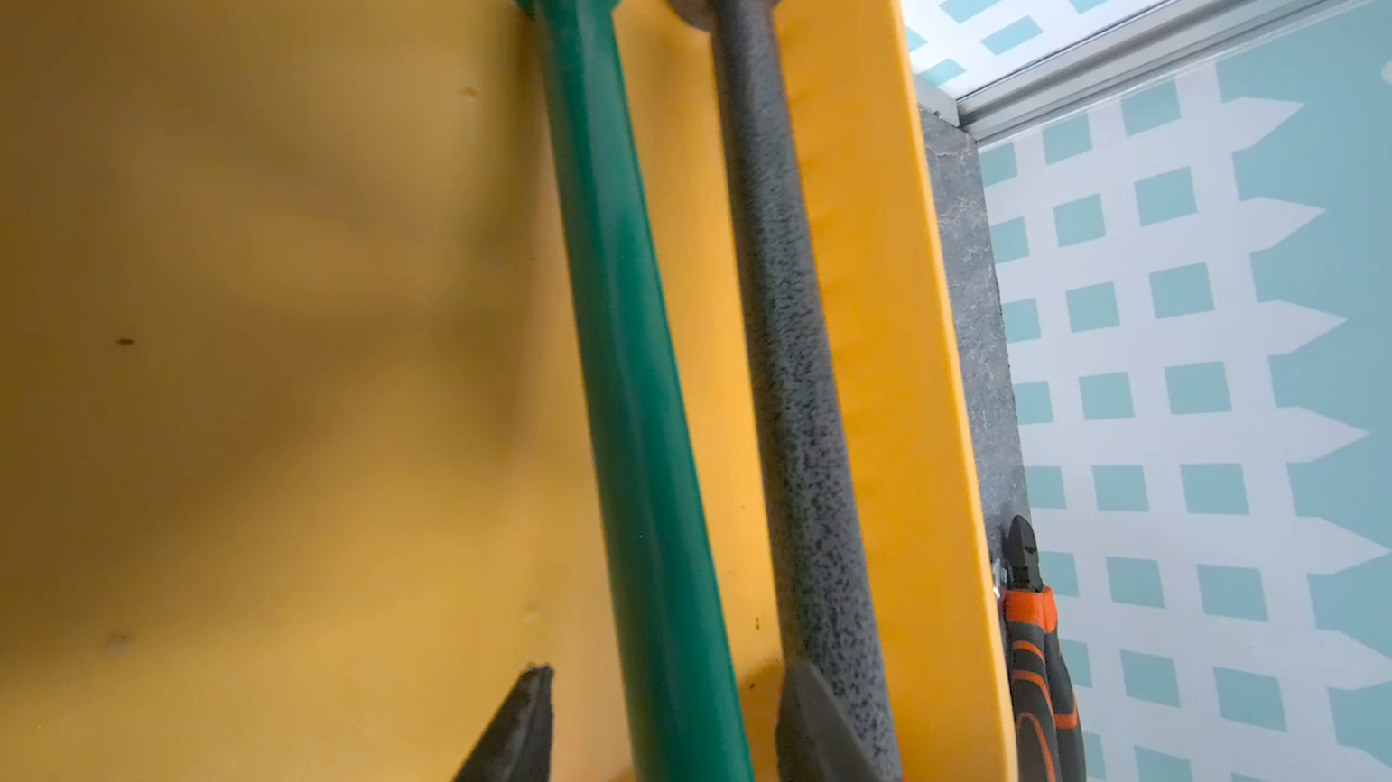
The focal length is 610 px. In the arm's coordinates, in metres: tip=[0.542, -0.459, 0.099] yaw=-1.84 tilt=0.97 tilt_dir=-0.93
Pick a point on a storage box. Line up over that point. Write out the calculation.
Storage box: pixel (164, 311)
Going straight down, the gripper lands at: (461, 646)
Gap right in the picture ≈ -0.068 m
Gap up in the picture ≈ 0.065 m
Picture right, in the arm's axes = (cos(yaw), sin(yaw)) = (cos(-1.84), sin(-1.84)) = (-0.266, -0.964)
Picture up, in the arm's axes = (-sin(yaw), cos(yaw)) = (0.964, -0.266)
Move = gap right × picture right + gap up × picture up = -0.068 × (-0.266, -0.964) + 0.065 × (0.964, -0.266) = (0.081, 0.048) m
Goal = tip + move = (0.542, -0.459) + (0.081, 0.048) = (0.623, -0.411) m
Distance to move = √(0.081² + 0.048²) = 0.094 m
Already lined up (within 0.02 m)? 0.094 ≥ 0.02, so no
